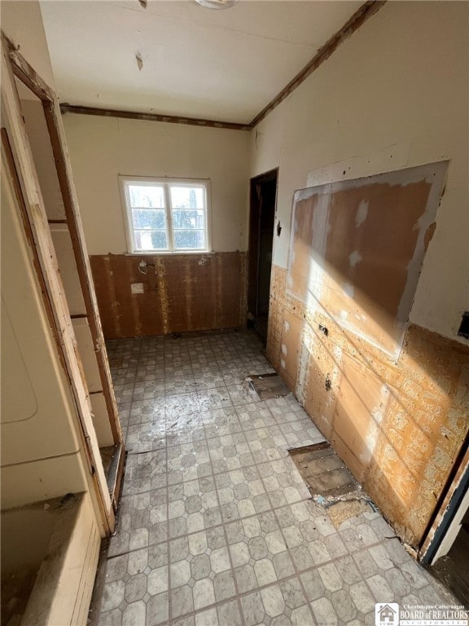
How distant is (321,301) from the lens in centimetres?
211

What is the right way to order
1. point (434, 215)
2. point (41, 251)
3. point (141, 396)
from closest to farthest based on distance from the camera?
point (41, 251)
point (434, 215)
point (141, 396)

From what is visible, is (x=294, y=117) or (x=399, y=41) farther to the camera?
(x=294, y=117)

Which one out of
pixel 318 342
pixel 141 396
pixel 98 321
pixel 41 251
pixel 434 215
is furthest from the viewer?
pixel 141 396

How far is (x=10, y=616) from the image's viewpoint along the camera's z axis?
93 centimetres

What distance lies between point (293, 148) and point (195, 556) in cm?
316

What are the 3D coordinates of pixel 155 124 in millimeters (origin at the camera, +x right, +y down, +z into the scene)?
(-1008, -2394, 3178)

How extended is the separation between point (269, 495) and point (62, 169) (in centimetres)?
235

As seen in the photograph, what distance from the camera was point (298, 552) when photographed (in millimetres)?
1430

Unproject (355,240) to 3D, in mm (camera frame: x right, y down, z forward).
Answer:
(803, -484, 1662)

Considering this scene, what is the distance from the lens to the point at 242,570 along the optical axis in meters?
1.35

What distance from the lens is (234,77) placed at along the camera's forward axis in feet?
7.34

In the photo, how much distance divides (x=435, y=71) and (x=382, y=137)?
316 mm

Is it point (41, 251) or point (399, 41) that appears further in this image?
point (399, 41)

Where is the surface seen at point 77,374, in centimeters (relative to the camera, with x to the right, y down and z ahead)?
(-73, 29, 117)

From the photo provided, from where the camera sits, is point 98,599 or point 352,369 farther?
point 352,369

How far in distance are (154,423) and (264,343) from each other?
2010 mm

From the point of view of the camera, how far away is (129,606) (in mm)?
1218

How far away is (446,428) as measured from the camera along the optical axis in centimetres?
119

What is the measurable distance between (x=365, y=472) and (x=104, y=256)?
377cm

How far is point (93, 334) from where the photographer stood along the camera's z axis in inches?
65.4

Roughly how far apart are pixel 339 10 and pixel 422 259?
1.57 metres

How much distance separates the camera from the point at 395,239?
1377 mm
